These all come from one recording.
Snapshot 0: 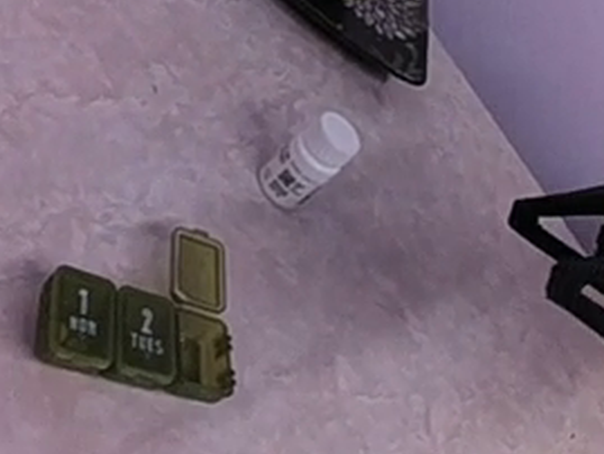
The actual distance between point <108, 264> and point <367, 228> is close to 20 cm.
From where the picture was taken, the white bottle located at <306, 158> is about 45 cm away.
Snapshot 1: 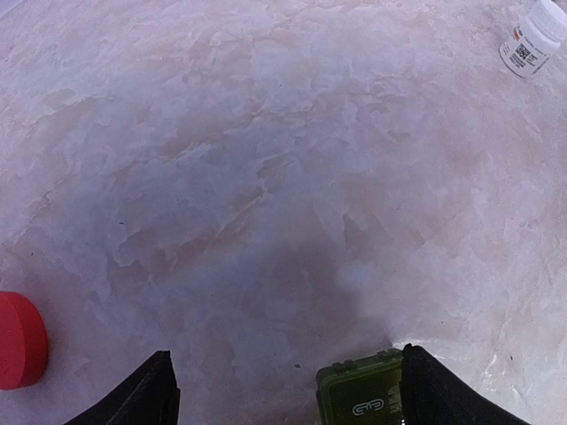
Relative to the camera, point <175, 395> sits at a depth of 9 cm.
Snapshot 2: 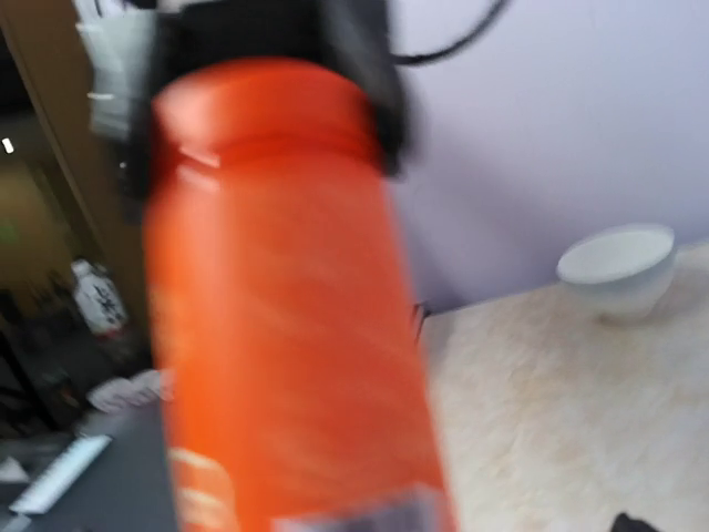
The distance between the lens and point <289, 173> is 10 cm.
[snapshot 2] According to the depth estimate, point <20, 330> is 437 cm from the camera.
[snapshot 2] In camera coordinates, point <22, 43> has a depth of 144 cm.
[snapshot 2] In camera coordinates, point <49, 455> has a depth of 78 cm.
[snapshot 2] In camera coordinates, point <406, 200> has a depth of 75 cm.
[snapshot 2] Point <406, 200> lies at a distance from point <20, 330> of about 466 cm.
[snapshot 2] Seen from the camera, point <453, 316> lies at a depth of 71 cm.
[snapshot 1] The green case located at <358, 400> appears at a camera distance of 9 cm.
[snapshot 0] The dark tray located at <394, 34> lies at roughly 68 cm from the camera.
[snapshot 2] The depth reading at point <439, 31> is 65 cm.
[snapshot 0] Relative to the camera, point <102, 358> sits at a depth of 31 cm.
